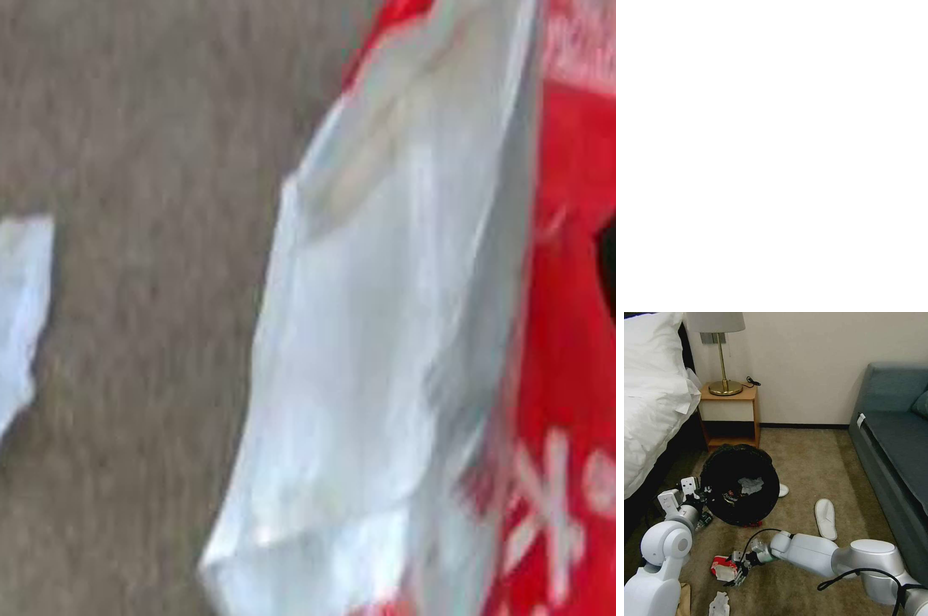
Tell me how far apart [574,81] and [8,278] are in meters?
0.12

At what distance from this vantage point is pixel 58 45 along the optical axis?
0.22 meters

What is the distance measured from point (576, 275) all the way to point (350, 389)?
0.138 feet

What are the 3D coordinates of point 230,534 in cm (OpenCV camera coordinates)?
(-1.4, 3.0, 16.2)

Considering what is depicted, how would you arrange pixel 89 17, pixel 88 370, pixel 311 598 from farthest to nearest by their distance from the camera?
pixel 89 17, pixel 88 370, pixel 311 598

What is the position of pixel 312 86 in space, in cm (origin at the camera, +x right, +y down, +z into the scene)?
(0.0, -4.0, 21.7)

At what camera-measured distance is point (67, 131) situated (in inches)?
8.31

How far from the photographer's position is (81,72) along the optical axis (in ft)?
0.71

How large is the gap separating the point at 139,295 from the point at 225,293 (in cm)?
1.9

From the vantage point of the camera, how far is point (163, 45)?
221 millimetres

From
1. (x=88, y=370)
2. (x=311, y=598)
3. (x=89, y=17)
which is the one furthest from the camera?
(x=89, y=17)

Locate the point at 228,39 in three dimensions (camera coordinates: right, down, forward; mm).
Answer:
(-20, -50, 222)

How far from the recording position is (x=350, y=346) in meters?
0.16

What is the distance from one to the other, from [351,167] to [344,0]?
68mm

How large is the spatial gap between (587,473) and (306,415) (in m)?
0.04

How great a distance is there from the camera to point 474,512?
0.14m

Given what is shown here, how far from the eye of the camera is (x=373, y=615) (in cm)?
14.3

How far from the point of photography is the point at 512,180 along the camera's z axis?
0.496 ft

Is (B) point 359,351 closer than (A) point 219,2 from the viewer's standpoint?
Yes

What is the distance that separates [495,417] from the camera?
0.469 ft

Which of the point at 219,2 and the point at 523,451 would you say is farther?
the point at 219,2

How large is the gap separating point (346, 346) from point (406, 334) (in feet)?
0.04

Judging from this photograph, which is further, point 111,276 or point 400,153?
point 111,276
